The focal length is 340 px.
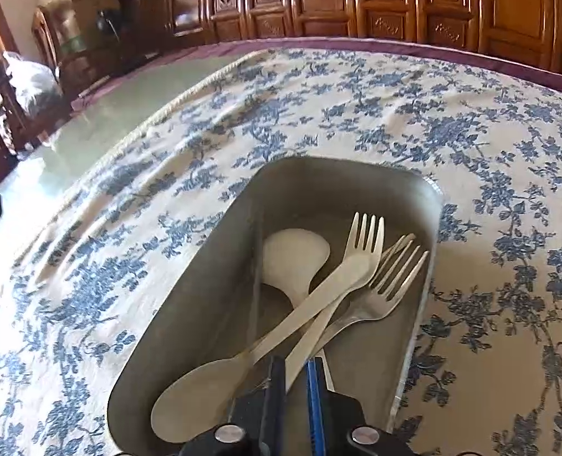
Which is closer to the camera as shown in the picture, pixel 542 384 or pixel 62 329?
pixel 542 384

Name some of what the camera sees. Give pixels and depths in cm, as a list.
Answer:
- floral tablecloth [520, 176]: 26.8 cm
- pale fork [362, 243]: 21.0 cm
- metal fork [387, 293]: 20.0 cm
- white spoon [298, 257]: 21.4 cm
- grey metal tray [198, 298]: 18.8 cm

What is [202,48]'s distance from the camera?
1390 millimetres

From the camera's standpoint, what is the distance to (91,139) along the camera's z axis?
540 mm

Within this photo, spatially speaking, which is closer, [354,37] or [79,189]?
[79,189]

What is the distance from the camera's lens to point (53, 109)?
1.383 m

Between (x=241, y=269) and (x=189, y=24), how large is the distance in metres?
1.687

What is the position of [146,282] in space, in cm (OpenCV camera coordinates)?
(-10.7, 4.0, 25.4)

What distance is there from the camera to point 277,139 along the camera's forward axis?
372mm

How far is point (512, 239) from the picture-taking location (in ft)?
0.719

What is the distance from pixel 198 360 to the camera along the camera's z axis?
192 millimetres

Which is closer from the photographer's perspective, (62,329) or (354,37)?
(62,329)

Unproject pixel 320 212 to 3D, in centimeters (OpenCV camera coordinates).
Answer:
(3.0, -1.2, 26.0)

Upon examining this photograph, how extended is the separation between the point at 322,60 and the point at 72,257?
519mm

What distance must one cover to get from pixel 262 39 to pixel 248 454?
5.027ft

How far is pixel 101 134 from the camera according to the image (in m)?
0.537

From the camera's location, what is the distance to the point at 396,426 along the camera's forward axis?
0.482 ft

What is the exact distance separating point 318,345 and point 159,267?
0.150 meters
